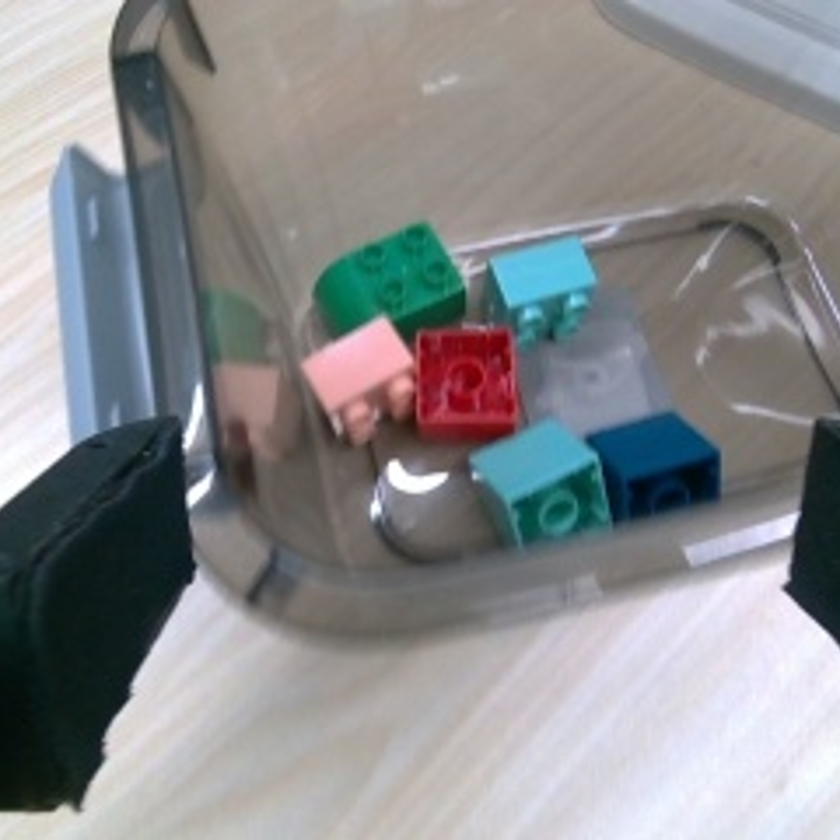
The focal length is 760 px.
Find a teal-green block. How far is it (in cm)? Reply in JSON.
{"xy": [397, 281], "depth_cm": 25.7}
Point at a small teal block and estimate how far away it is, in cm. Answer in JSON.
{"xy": [544, 274], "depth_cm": 24.9}
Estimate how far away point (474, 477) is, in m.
0.26
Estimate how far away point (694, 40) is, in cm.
32.1
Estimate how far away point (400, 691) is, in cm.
23.7
